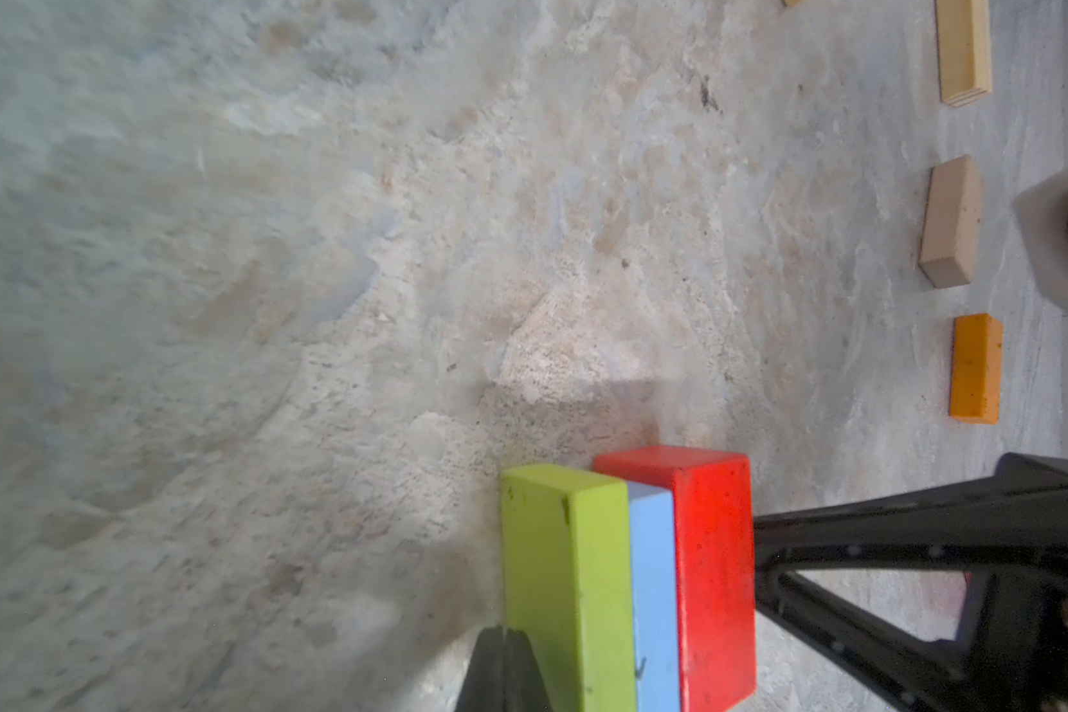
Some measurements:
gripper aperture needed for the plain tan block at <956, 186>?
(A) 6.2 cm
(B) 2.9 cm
B

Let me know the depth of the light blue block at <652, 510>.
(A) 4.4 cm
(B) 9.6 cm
B

